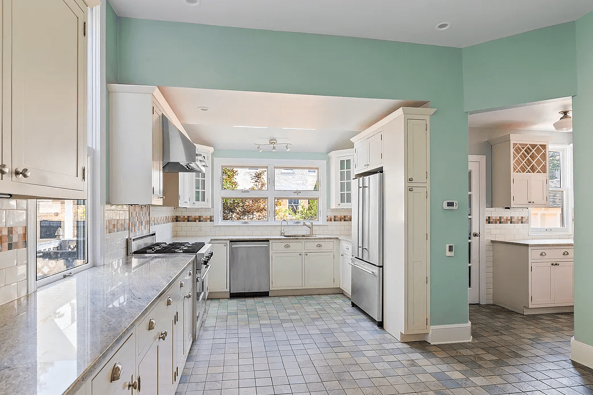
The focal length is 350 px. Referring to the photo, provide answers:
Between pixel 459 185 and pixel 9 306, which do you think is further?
pixel 459 185

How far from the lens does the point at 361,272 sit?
14.8 feet

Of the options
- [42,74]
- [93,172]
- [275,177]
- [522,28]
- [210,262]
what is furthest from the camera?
[275,177]

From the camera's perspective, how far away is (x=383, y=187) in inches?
158

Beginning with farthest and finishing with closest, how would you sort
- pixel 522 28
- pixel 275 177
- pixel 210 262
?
pixel 275 177 → pixel 210 262 → pixel 522 28

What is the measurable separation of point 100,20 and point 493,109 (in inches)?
142

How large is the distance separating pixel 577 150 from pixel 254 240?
4064 mm

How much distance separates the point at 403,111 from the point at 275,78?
4.24 feet

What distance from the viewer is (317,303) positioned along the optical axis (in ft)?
16.8

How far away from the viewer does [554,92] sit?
3291mm

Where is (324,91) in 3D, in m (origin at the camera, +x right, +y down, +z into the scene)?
(0.26, -1.00, 3.37)

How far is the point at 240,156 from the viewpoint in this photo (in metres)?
6.26

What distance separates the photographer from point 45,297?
5.59 ft

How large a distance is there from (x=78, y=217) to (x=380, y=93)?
9.30 feet

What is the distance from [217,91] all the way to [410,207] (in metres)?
2.17

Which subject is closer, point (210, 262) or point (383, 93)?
point (383, 93)

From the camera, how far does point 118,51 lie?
3036mm

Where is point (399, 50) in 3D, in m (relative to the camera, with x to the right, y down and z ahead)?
(1.02, -1.46, 3.58)

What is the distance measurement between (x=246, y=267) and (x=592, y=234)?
4156 mm

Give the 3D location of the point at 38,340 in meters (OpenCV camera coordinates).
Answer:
(-0.85, 0.47, 1.13)

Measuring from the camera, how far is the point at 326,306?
196 inches

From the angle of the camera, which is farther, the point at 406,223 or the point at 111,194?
the point at 406,223

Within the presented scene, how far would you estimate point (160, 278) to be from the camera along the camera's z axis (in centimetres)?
215
